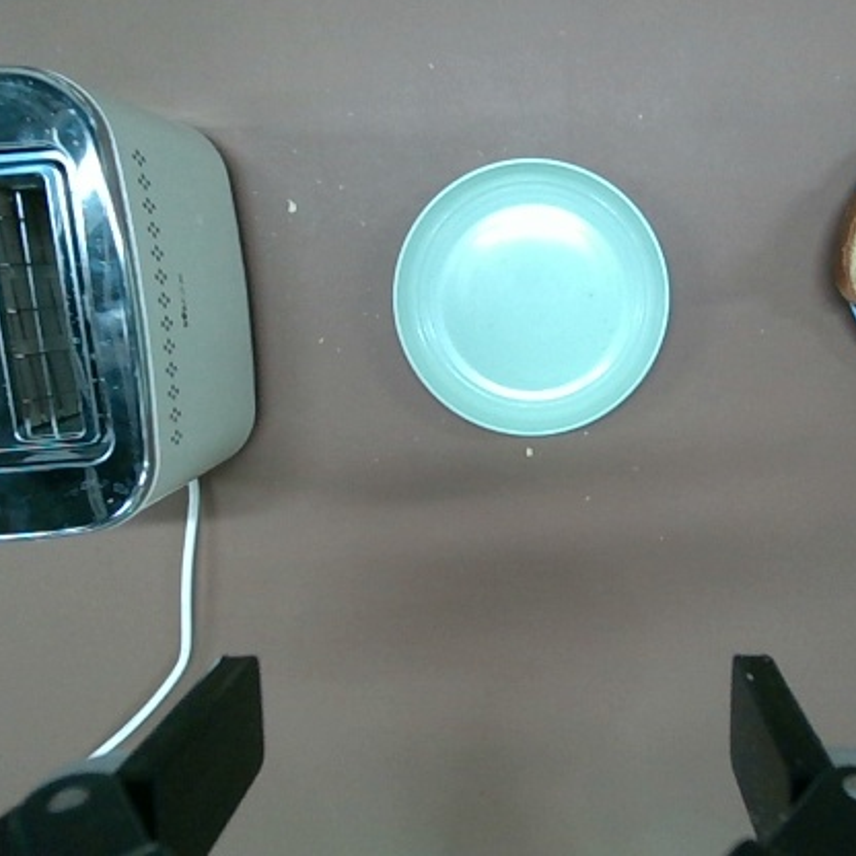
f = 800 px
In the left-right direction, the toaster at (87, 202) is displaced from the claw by 22.7 centimetres left.
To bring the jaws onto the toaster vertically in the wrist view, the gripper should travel 12.7 centimetres up.
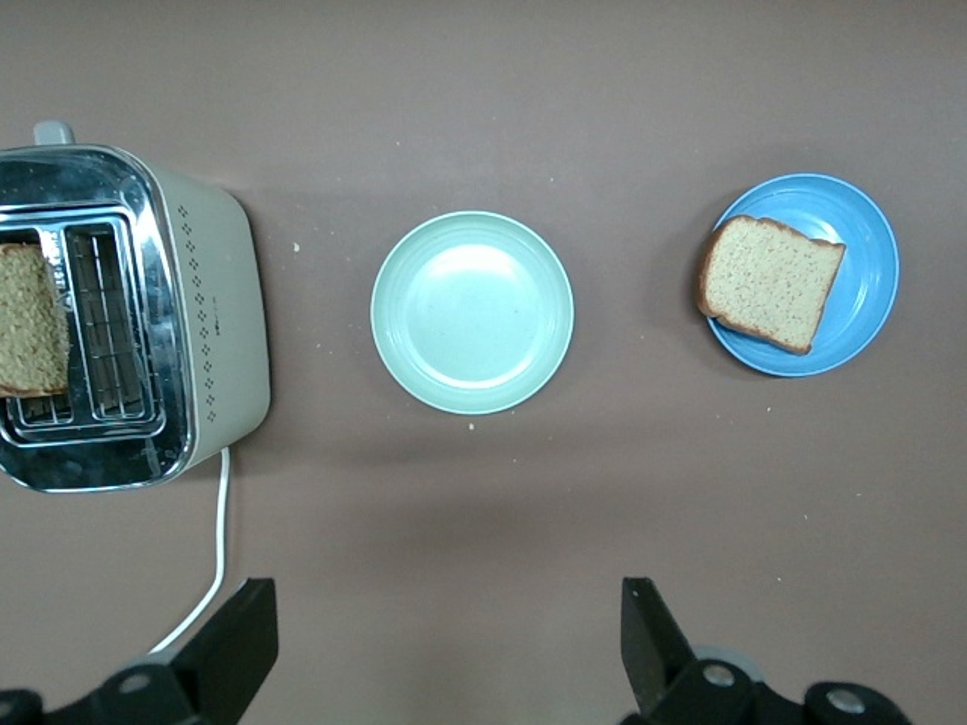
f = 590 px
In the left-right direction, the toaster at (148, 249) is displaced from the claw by 22.8 centimetres left.
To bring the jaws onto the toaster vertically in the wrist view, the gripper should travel 12.4 centimetres up.
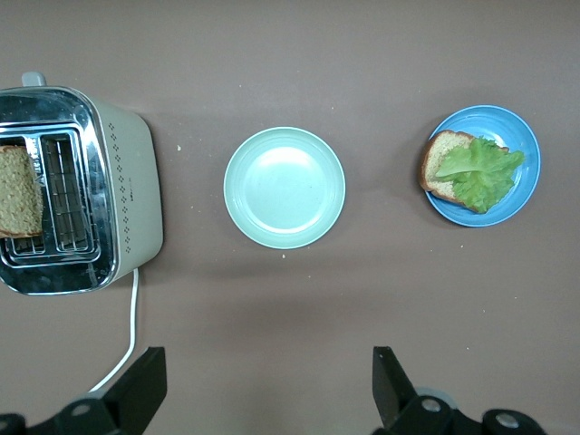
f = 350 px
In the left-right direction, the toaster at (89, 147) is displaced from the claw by 22.7 centimetres left.
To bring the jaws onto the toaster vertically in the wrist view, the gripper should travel 12.7 centimetres up.
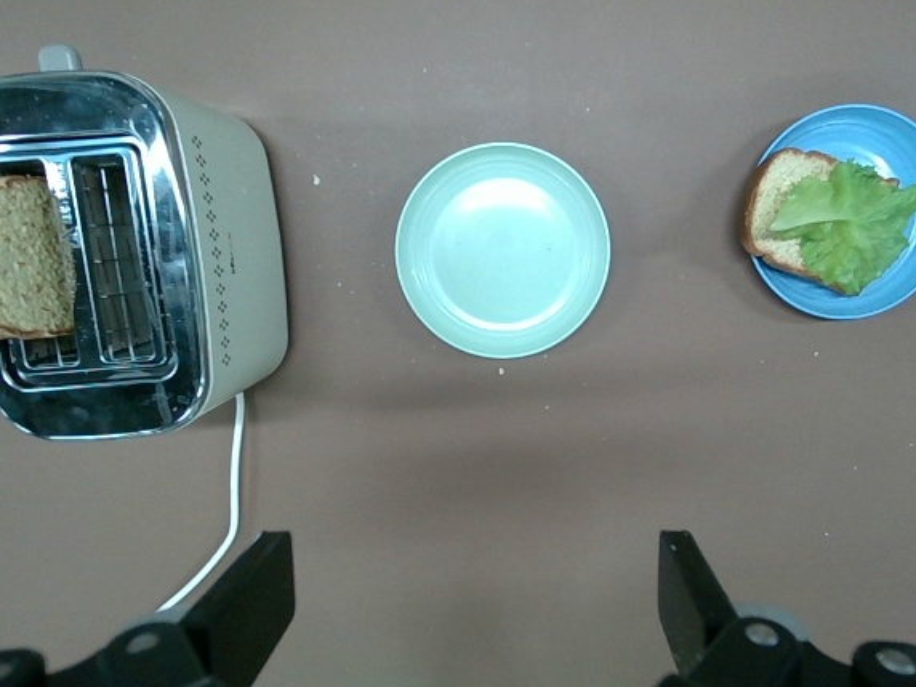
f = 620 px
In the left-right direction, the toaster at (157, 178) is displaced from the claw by 22.7 centimetres left.
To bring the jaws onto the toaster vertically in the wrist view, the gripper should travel 12.7 centimetres up.
